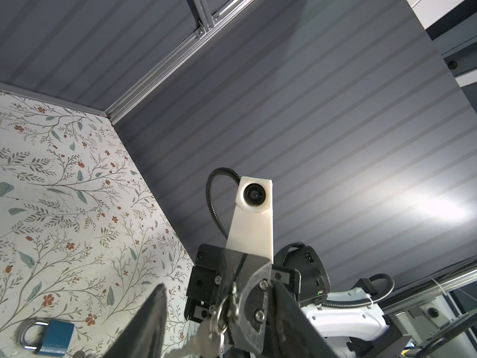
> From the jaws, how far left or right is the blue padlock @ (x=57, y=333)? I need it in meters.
0.224m left
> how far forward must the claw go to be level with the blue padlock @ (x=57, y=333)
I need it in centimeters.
approximately 10.3cm
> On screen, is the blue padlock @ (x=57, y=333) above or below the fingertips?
below
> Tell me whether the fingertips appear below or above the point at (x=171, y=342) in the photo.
above
